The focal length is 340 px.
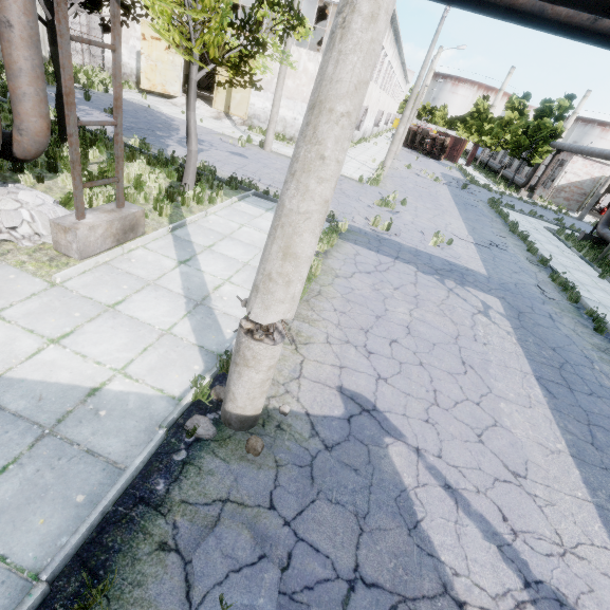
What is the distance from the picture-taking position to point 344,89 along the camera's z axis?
259 centimetres

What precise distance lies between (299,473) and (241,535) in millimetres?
963

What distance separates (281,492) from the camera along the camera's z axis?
363 cm

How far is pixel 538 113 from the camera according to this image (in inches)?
1322

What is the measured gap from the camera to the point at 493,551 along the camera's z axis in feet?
12.4

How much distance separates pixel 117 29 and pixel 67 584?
7.24 m

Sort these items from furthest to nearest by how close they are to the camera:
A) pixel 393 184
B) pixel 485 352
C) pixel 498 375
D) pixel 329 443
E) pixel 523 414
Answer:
pixel 393 184 → pixel 485 352 → pixel 498 375 → pixel 523 414 → pixel 329 443

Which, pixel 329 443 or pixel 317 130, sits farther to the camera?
pixel 329 443

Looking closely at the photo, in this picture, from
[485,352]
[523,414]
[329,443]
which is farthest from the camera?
[485,352]

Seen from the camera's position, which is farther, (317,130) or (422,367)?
(422,367)

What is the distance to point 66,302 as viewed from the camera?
507 centimetres

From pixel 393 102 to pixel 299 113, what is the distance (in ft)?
163

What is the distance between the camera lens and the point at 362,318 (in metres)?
7.10

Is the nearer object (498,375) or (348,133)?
(348,133)

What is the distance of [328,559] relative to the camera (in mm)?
3220

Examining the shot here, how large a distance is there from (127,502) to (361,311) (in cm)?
540

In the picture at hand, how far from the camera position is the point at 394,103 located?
67.5 metres

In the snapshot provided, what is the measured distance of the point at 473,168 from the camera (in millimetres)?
51196

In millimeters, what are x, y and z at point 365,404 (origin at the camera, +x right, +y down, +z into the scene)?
(895, 1492, 5075)

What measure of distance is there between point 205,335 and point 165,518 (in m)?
2.71

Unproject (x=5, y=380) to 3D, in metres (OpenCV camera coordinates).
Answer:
(-3.45, 0.87, 3.78)

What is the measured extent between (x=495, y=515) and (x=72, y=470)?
4.78 m

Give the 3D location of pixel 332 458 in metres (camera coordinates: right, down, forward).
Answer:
(0.33, 1.90, 4.15)
